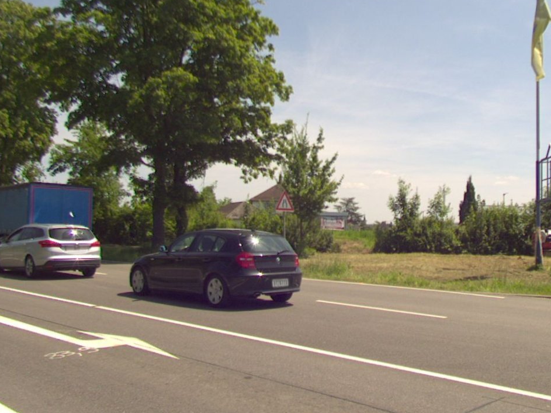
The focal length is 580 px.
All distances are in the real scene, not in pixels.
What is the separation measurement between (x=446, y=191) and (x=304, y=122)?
13211 mm

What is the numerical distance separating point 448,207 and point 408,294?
24602mm

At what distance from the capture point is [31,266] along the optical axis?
16.5 m

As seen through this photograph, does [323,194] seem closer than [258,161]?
Yes

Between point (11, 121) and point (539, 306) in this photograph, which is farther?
point (11, 121)

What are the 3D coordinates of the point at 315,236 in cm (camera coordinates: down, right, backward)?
(202, 282, -3970)

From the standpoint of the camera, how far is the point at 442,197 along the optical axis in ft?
120

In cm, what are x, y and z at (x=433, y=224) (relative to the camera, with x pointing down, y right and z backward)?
(108, 1002, -3583)

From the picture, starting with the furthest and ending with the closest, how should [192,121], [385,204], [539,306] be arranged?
[385,204], [192,121], [539,306]

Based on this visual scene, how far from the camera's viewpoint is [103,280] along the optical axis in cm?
1613

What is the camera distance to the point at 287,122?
30.4 m

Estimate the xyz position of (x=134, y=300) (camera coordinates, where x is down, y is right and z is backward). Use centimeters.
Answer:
(175, -264, -1149)

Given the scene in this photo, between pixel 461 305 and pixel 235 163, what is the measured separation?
25.3 meters

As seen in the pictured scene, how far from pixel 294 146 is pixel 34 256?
14040 millimetres

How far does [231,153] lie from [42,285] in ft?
55.1

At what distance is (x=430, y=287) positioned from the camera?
15.0 m

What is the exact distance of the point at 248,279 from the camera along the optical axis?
986 centimetres

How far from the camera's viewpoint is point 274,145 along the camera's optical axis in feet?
103

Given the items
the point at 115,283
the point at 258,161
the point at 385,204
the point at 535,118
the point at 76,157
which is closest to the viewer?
the point at 115,283

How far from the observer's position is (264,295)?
382 inches

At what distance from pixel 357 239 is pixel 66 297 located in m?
35.1

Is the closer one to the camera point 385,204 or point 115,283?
point 115,283

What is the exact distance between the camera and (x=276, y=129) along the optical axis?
99.3 ft
